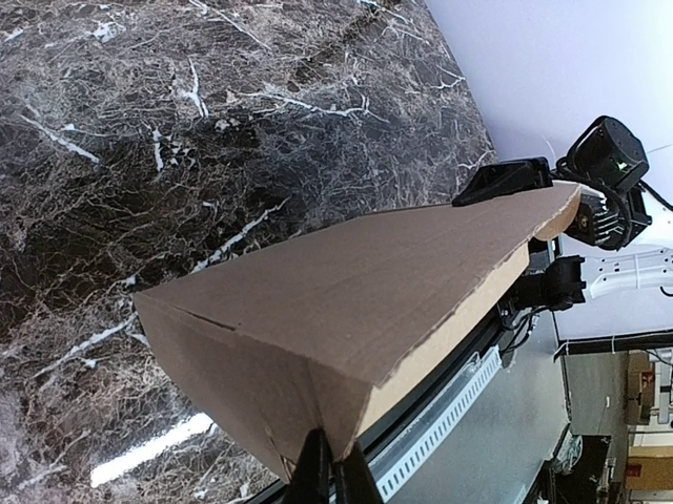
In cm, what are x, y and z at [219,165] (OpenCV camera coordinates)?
(-9.9, -8.1, 31.4)

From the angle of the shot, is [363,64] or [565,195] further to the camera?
[363,64]

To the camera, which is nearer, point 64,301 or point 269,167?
point 64,301

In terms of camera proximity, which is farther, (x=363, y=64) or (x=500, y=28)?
(x=500, y=28)

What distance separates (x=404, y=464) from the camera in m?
0.39

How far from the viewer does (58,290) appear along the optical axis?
0.21m

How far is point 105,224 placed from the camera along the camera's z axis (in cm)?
24.5

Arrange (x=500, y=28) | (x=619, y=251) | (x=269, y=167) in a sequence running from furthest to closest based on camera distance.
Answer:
(x=500, y=28) → (x=619, y=251) → (x=269, y=167)

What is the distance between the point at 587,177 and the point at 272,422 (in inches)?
14.14

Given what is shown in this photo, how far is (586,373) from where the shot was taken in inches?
141.91

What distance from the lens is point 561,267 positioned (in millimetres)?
534

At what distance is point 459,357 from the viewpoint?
0.49m

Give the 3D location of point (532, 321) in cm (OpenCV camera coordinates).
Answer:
(41.8, 13.9, 64.5)

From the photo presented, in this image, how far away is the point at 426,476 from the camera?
407 millimetres

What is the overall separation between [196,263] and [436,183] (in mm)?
384

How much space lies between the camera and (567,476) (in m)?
2.33

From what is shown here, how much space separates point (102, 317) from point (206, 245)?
0.351ft

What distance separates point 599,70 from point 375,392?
0.83 meters

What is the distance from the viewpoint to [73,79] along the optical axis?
9.22 inches

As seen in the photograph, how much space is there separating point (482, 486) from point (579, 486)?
3.09 meters

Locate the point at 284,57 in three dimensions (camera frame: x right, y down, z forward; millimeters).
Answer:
(-51, -234, 385)

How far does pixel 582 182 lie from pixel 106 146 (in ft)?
1.43

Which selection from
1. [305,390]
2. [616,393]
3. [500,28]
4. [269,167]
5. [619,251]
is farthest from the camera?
[616,393]
